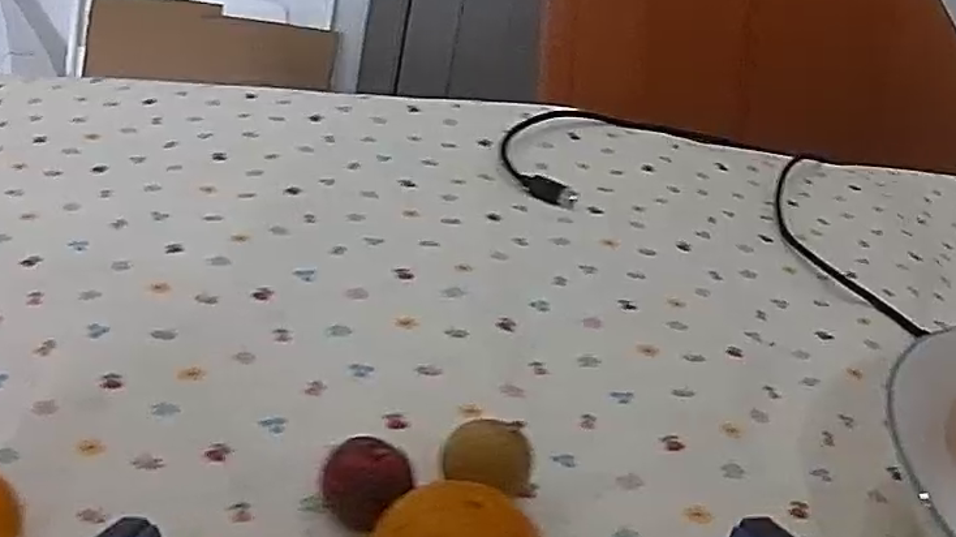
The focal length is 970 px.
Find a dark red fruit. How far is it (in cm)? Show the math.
Location: (366, 481)
Opposite edges: (328, 514), (394, 446)
Span in the image = √((394 - 328)² + (514 - 446)²) = 95 px
True span ≈ 2.5 cm
Depth = focal length × true span / span in the image = 970 × 2.5 / 95 = 25.5 cm
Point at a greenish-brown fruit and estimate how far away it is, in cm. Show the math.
Location: (487, 455)
Opposite edges: (446, 441), (532, 465)
Span in the image = √((532 - 446)² + (465 - 441)²) = 89 px
True span ≈ 2.5 cm
Depth = focal length × true span / span in the image = 970 × 2.5 / 89 = 27.2 cm
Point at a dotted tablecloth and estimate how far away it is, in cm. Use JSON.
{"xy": [201, 266], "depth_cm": 35.6}
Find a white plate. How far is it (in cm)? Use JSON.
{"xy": [930, 422], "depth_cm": 30.1}
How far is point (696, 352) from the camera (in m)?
0.360
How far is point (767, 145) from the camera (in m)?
0.765
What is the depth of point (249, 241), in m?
0.376
